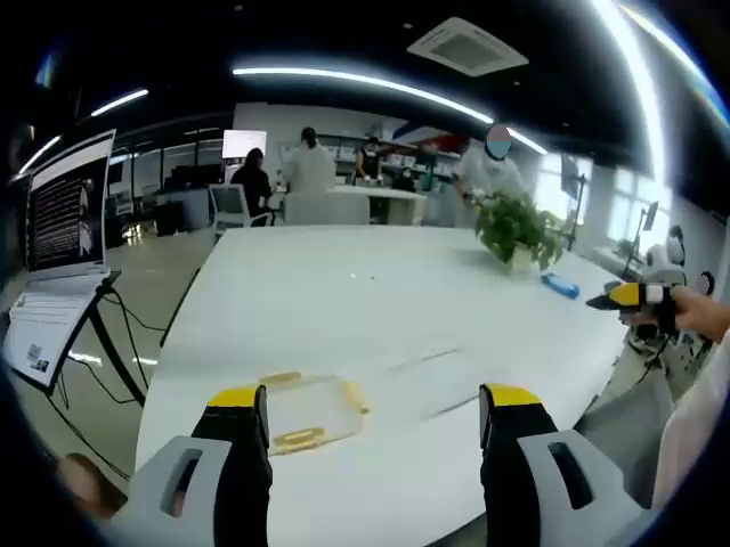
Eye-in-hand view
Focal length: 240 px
What depth would a depth sensor at the camera report for the spot at [187, 390]? Reply in plain English. -> The spot at [187, 390] sits about 24.7 centimeters away.
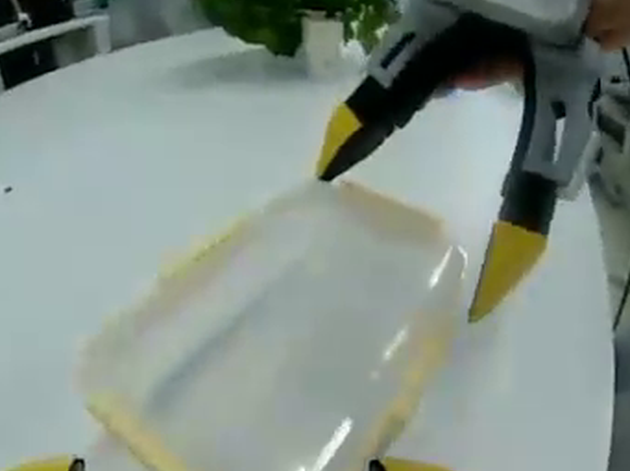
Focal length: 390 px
What depth would a depth sensor at the camera report for the spot at [108, 311]? Reply in plain English. -> The spot at [108, 311] sits about 22.2 centimeters away.
